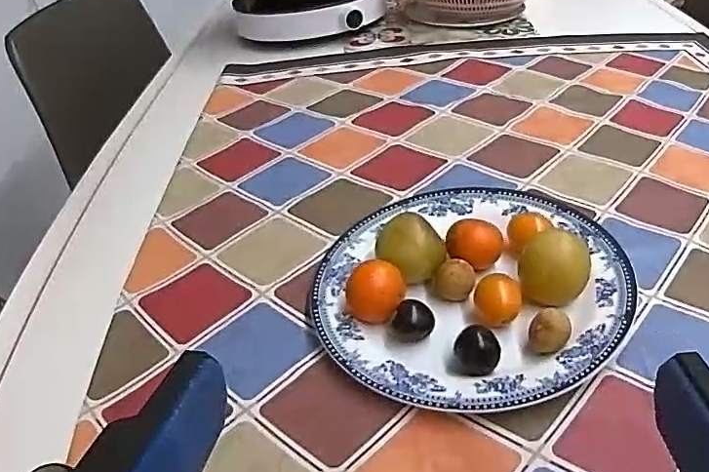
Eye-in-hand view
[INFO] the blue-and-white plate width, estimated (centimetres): 21.6
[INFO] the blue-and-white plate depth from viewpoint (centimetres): 34.3
